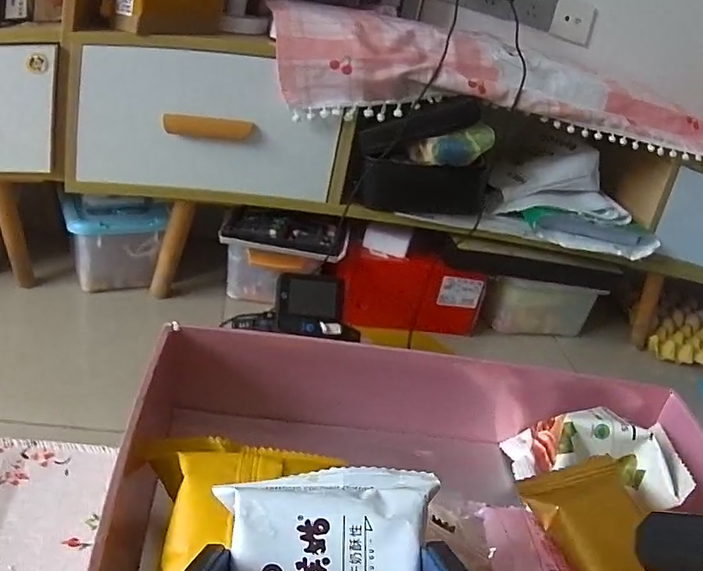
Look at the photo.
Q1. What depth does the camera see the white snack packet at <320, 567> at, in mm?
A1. 132 mm

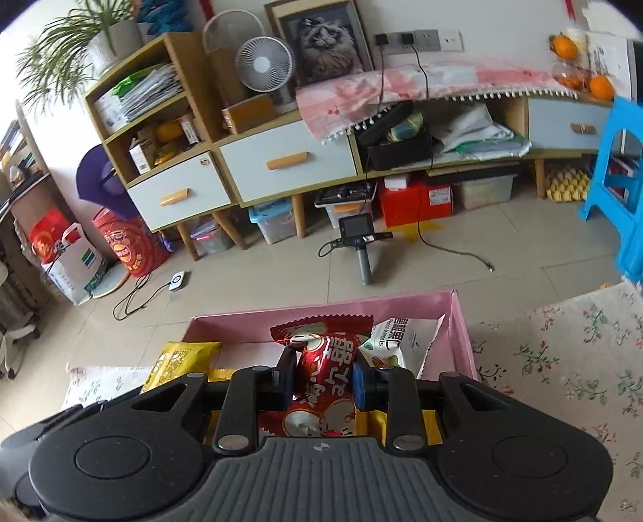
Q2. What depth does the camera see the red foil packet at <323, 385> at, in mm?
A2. 115 mm

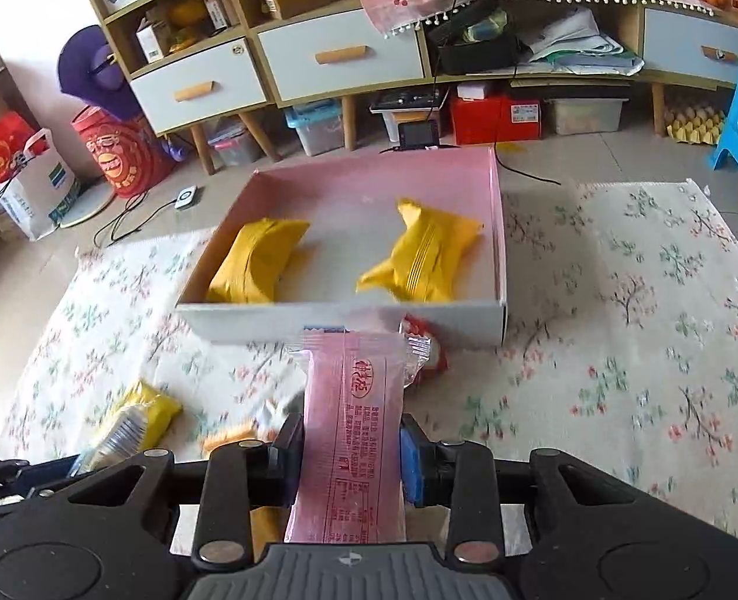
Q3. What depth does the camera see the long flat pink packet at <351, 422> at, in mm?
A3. 123 mm

